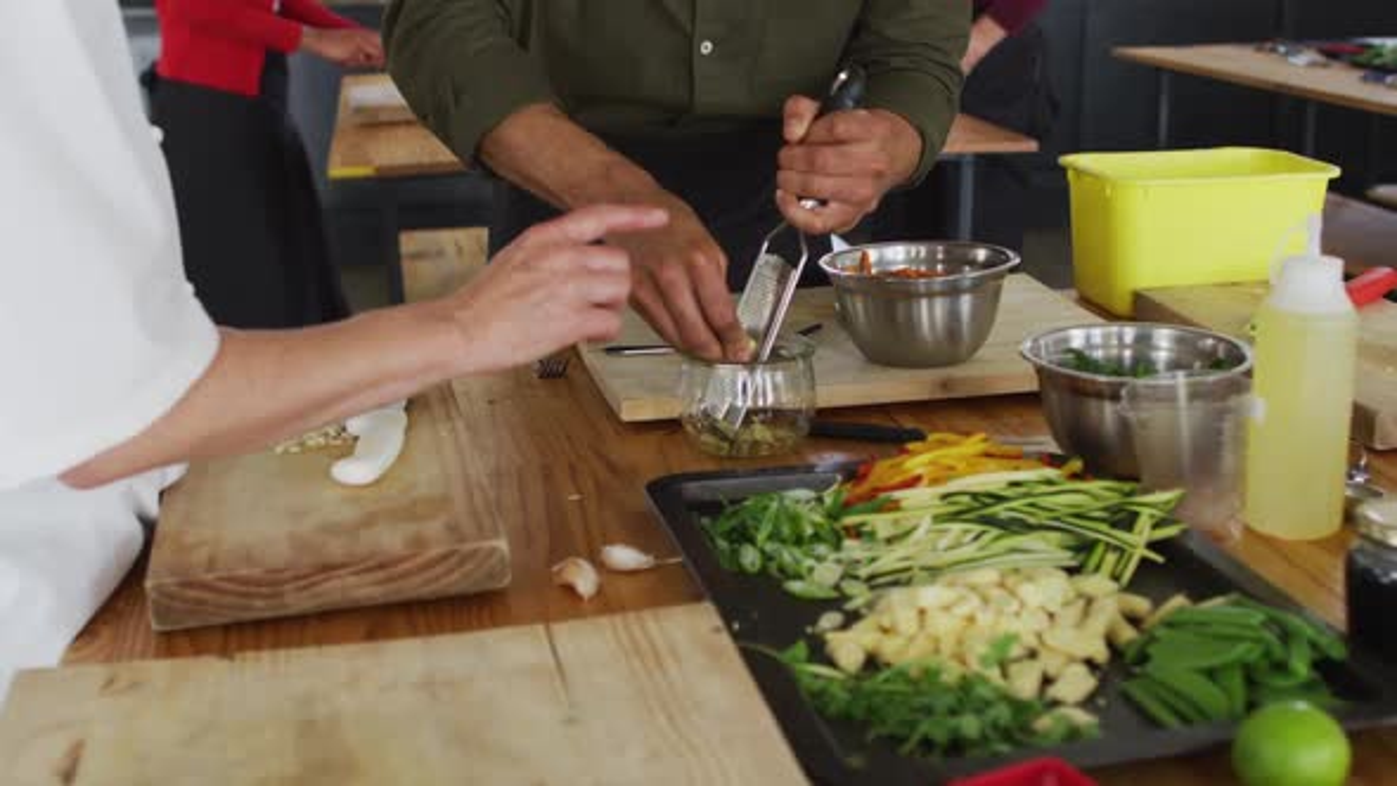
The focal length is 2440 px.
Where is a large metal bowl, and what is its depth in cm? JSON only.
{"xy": [1102, 394], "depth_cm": 162.1}
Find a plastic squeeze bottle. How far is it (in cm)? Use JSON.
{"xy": [1301, 398], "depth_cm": 155.9}
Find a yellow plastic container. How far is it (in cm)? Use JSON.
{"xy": [1185, 216], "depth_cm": 211.5}
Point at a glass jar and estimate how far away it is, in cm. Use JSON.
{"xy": [749, 401], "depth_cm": 173.9}
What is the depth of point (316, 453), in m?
1.670
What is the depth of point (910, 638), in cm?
141.9
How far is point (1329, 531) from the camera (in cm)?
160.0
